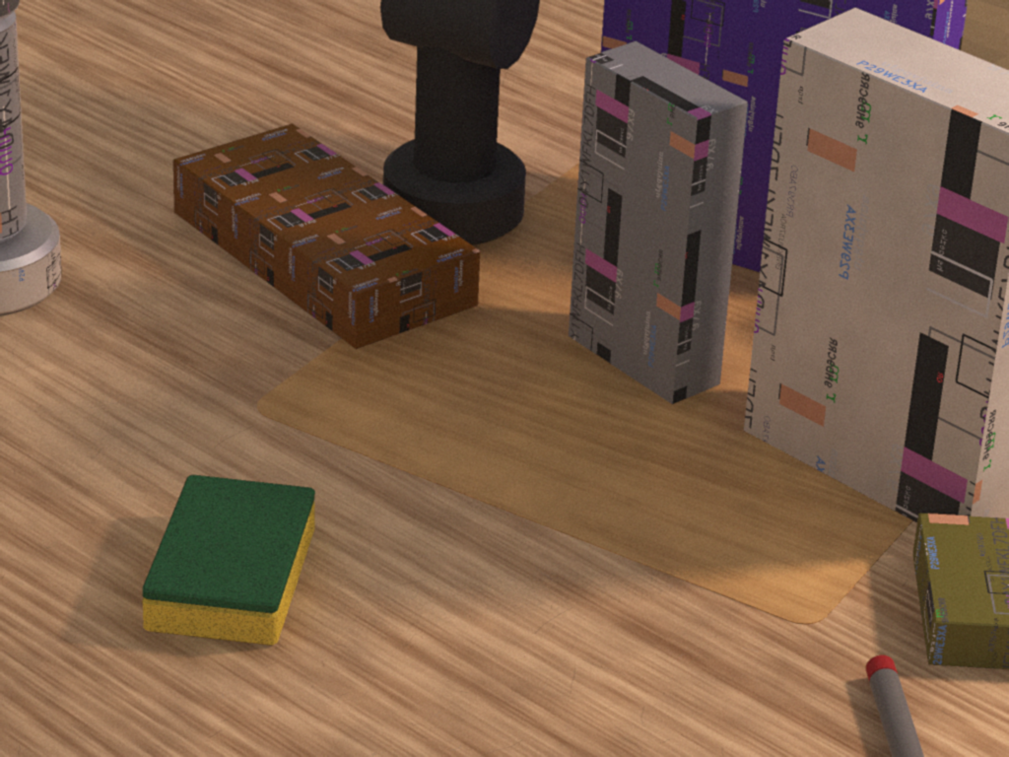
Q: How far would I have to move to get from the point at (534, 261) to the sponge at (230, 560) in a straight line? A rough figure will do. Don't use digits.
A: thirty-eight centimetres
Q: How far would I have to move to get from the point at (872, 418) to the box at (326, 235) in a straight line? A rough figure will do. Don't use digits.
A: thirty-five centimetres
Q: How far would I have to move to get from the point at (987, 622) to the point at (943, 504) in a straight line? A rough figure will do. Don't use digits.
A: eleven centimetres
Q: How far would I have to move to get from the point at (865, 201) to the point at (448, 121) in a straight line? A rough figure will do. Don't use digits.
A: thirty-four centimetres
